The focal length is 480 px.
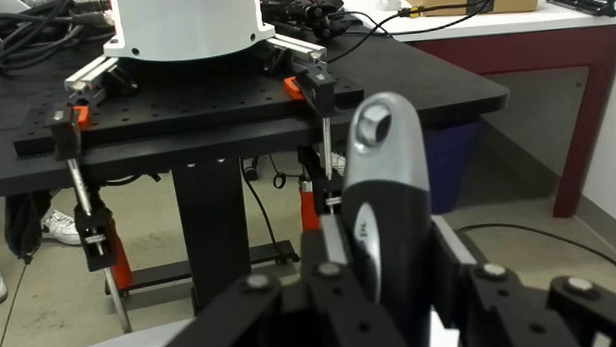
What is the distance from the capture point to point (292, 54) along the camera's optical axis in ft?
1.637

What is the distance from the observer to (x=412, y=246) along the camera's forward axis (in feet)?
0.497

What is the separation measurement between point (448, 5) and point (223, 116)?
1.339 meters

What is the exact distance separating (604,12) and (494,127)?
0.866 metres

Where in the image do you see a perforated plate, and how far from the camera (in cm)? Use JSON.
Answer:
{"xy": [187, 106], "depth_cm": 42.6}

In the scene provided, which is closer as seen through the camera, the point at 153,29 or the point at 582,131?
the point at 153,29

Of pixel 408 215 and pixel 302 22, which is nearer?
pixel 408 215

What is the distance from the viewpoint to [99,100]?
1.450 ft

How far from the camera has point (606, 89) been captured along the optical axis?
166.0cm

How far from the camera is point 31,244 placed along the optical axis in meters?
0.485

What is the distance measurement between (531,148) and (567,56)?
62.6 centimetres

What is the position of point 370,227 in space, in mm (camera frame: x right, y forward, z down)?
(20, 155, 17)

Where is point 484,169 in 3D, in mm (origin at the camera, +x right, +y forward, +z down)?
(815, 2252, -17)

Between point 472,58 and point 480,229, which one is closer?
point 472,58

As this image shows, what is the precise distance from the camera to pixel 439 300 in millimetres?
148

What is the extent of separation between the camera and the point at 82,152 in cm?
37.3

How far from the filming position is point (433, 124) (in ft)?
1.451

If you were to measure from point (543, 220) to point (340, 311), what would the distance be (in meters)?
2.015
